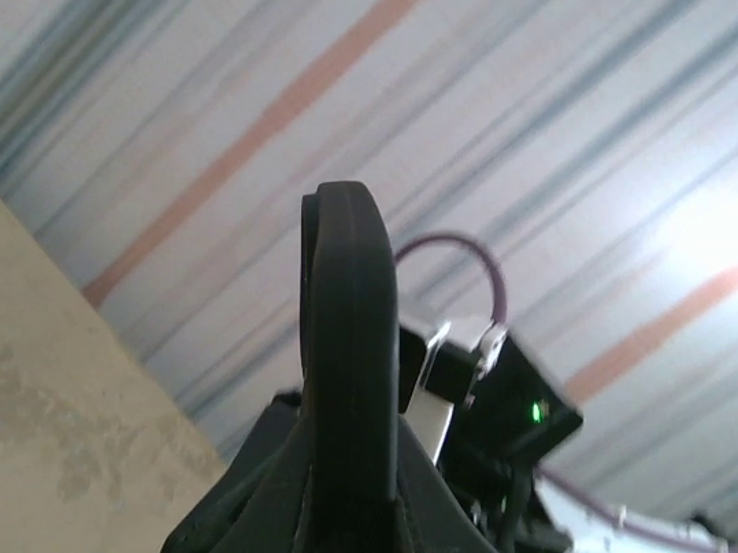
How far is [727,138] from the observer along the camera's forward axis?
0.65 metres

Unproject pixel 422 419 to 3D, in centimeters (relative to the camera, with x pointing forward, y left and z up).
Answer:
(22.5, -2.2, -5.9)

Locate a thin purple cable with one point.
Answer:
(449, 237)

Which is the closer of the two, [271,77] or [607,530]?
[607,530]

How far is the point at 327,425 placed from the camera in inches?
2.68

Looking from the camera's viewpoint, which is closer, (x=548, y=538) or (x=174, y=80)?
(x=548, y=538)

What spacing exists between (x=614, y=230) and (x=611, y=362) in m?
0.17

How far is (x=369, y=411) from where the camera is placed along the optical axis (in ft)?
0.22

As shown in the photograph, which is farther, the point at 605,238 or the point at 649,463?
the point at 649,463

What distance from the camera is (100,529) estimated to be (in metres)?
0.49

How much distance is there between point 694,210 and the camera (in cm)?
66.5

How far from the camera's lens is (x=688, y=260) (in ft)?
2.22

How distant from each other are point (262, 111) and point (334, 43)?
0.13m

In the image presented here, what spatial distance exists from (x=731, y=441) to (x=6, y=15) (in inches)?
40.51

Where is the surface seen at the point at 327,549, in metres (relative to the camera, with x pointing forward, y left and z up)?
(0.072, 0.006, -0.036)

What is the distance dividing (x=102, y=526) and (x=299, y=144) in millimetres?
480

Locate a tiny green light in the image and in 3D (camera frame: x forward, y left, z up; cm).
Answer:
(536, 411), at (28.2, -8.6, -6.9)

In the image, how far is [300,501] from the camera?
0.07 meters

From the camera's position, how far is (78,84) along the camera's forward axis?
0.70 m
